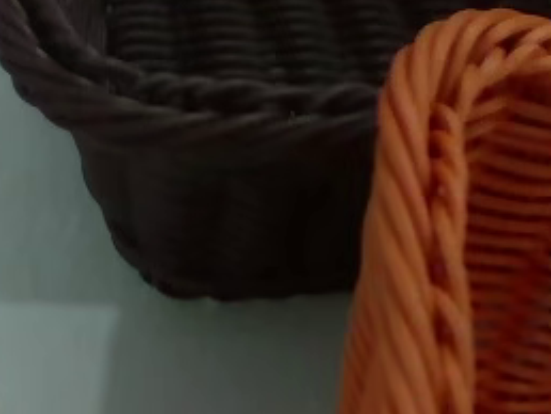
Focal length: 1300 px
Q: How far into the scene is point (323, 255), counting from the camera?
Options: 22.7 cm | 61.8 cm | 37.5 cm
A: 37.5 cm
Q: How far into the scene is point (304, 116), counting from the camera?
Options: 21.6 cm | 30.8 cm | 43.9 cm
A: 30.8 cm
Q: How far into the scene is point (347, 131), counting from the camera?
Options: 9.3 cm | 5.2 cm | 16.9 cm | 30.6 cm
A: 30.6 cm
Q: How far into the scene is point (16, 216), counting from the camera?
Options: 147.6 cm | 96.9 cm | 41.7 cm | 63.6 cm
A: 41.7 cm
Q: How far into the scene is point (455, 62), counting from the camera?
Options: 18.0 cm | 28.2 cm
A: 28.2 cm
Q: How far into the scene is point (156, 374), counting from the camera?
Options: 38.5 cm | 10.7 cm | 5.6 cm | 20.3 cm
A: 38.5 cm
